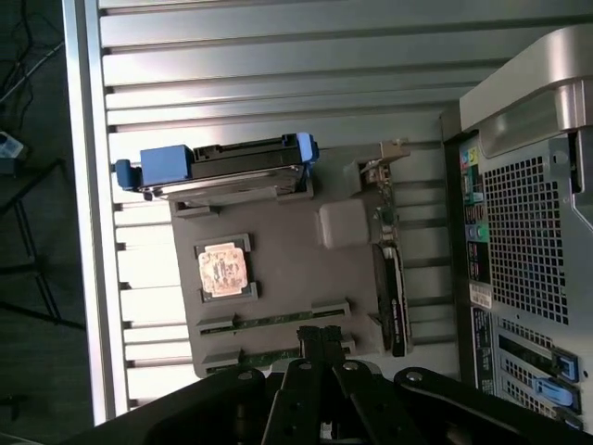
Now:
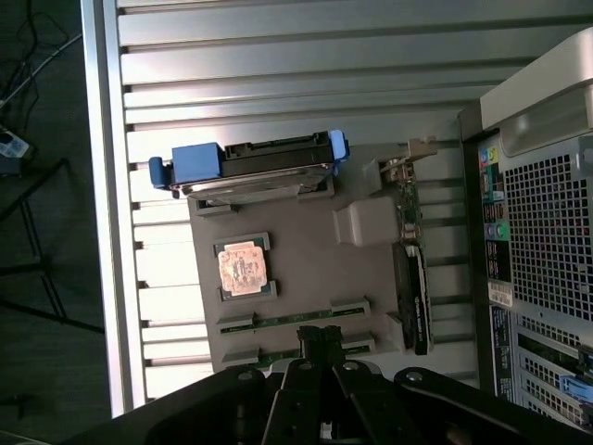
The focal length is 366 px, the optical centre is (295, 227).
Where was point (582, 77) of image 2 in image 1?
[551, 79]
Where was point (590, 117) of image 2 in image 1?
[560, 119]
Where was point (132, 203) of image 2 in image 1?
[114, 204]
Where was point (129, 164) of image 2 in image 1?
[110, 165]
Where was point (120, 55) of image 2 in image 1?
[102, 56]
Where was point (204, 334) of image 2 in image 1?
[185, 335]
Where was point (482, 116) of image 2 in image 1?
[461, 117]
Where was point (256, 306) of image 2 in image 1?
[237, 307]
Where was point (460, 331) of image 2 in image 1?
[441, 333]
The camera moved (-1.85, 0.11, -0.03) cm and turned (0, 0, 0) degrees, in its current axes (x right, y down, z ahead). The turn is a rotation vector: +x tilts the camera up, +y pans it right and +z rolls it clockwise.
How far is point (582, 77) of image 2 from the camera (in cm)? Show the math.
Same point in image 1: (551, 79)
Lens distortion: small
Corrected for the turn = (551, 79) rotated by (0, 0, 0) degrees = (551, 79)
Parallax in x = 551 - 582 = -31 px
Pixels from centre = 551 - 295 = 256 px
Depth = (focal length * move right - pixels from centre * move ahead) / parallax = (366 * (-1.85) - 256 * (-0.03)) / (-31) = (-677.1 - (-7.68)) / (-31) = -669.42 / (-31) = 21.6 cm
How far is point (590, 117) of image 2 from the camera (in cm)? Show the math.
Same point in image 1: (560, 119)
Lens distortion: small
Corrected for the turn = (560, 119) rotated by (0, 0, 0) degrees = (560, 119)
Parallax in x = 560 - 590 = -30 px
Pixels from centre = 560 - 295 = 265 px
Depth = (focal length * move right - pixels from centre * move ahead) / parallax = (366 * (-1.85) - 265 * (-0.03)) / (-30) = (-677.1 - (-7.95)) / (-30) = -669.15 / (-30) = 22.3 cm
